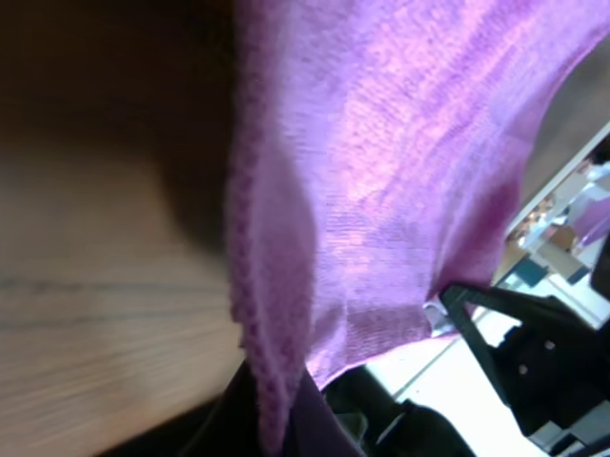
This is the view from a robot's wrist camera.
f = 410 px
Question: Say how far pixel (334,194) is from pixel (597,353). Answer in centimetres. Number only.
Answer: 17.4

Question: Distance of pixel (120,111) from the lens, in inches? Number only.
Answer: 2.9

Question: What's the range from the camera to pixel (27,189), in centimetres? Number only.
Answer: 7.0

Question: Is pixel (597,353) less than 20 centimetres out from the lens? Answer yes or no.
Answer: No

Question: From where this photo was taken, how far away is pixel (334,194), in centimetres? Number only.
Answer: 19.7

